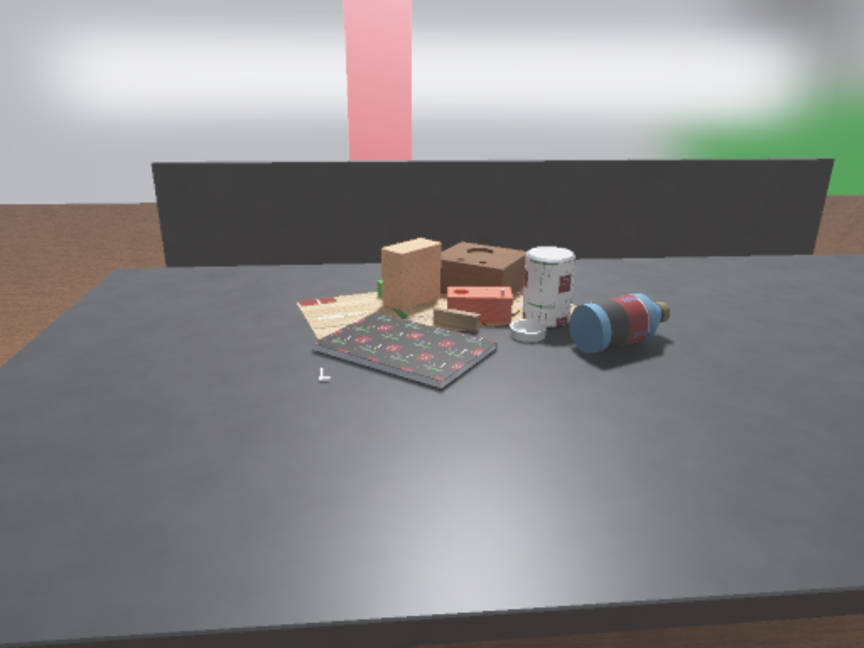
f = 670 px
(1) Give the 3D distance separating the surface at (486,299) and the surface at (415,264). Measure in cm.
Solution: 13.5
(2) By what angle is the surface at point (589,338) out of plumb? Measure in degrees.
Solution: 0
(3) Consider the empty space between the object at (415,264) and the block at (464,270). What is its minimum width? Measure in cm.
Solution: 1.3
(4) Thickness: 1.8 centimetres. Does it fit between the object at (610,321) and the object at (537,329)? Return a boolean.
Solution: true
